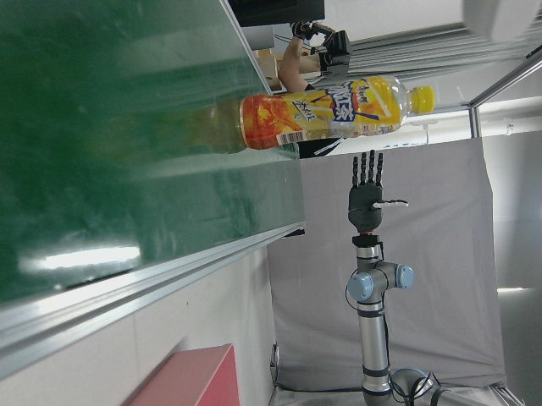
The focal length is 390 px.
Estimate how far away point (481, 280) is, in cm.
157.4
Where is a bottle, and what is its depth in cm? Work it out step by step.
Location: (367, 106)
Endpoints: (334, 86), (341, 136)
Size in pixels = sqrt((341 - 334)^2 + (136 - 86)^2) = 50 px
Physical size: about 5.5 cm
Distance from the camera = focal length * physical size / size in pixels = 390 * 5.5 / 50 = 42.9 cm
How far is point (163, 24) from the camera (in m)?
0.24
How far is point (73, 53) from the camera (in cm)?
14.6
